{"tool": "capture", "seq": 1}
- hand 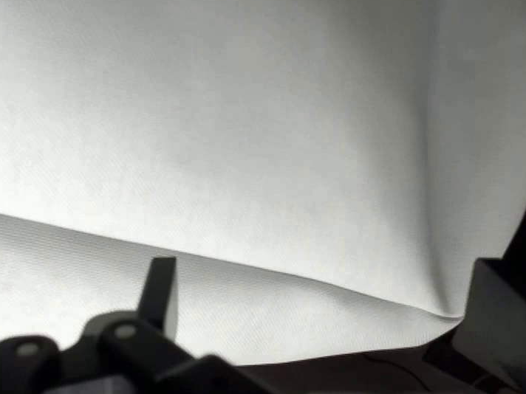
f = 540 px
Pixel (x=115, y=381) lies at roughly eleven centimetres from the camera.
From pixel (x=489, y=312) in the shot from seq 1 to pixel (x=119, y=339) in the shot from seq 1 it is ten centimetres.
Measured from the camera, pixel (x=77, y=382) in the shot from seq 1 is eleven centimetres away.
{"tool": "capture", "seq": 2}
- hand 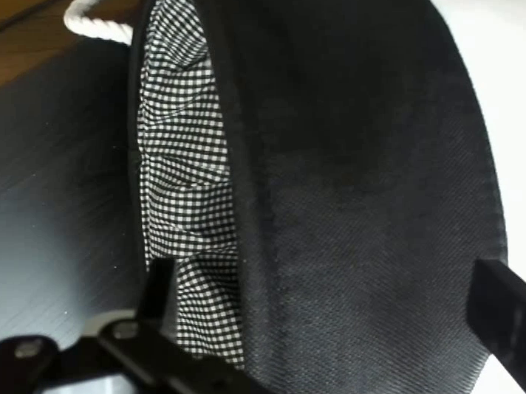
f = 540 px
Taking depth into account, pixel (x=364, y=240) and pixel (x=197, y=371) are twelve centimetres apart.
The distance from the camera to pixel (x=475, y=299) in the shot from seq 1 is sixteen centimetres.
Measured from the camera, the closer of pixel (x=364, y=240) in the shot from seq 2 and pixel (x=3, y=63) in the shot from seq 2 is pixel (x=364, y=240) in the shot from seq 2.
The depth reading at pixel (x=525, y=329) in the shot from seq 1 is thirteen centimetres.
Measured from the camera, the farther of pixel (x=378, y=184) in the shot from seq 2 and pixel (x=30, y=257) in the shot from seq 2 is pixel (x=30, y=257) in the shot from seq 2.
